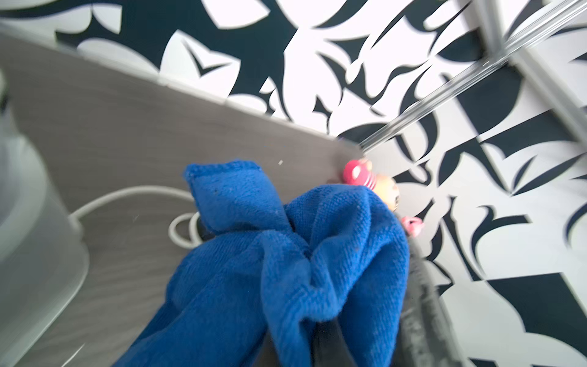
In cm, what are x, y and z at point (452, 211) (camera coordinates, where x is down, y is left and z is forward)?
(9.5, -44.5, 59.7)

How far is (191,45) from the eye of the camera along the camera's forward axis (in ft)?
1.120

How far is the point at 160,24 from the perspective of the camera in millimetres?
306

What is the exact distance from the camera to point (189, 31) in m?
0.324

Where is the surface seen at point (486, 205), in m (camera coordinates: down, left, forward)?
(0.073, -0.497, 0.543)

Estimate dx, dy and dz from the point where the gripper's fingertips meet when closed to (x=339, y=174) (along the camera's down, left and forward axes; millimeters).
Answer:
(-58, -117, 499)

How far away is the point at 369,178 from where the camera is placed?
0.539 metres

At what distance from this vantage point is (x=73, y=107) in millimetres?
251

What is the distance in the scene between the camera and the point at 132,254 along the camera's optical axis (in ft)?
0.756

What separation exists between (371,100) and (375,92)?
27 mm

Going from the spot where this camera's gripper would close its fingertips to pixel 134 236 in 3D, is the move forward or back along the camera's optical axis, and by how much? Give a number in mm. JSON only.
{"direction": "forward", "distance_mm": 143}

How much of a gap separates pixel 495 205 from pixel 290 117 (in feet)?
1.897

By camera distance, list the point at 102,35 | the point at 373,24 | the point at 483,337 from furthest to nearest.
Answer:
the point at 483,337
the point at 373,24
the point at 102,35

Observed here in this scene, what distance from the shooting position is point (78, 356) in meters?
0.181

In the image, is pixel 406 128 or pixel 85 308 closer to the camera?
pixel 85 308

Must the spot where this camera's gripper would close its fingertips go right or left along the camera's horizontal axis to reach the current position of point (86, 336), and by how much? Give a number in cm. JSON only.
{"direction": "left", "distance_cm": 19.5}

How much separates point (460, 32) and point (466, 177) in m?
0.347

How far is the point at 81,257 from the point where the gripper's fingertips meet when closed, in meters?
0.232

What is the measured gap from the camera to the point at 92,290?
201 millimetres

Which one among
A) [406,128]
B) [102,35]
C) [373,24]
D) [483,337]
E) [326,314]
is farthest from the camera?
[406,128]

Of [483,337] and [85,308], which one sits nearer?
[85,308]

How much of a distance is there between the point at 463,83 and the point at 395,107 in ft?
0.593

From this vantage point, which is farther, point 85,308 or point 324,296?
point 85,308

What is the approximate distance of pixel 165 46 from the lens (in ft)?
1.091

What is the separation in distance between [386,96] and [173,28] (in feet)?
1.737

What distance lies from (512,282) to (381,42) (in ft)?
2.023

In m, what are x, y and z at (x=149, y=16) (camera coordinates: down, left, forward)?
(-0.215, 0.216, 0.294)
